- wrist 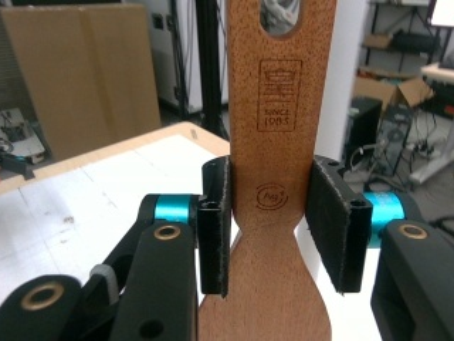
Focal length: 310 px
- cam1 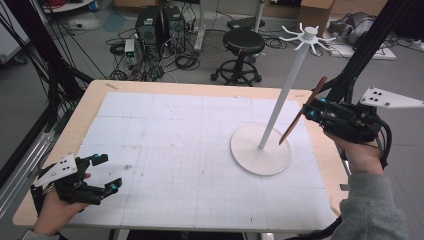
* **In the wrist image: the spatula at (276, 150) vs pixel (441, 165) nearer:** spatula at (276, 150)
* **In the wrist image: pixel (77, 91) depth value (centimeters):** 190
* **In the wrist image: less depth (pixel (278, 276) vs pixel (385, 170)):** pixel (278, 276)
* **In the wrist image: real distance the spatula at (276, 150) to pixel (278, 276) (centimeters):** 4
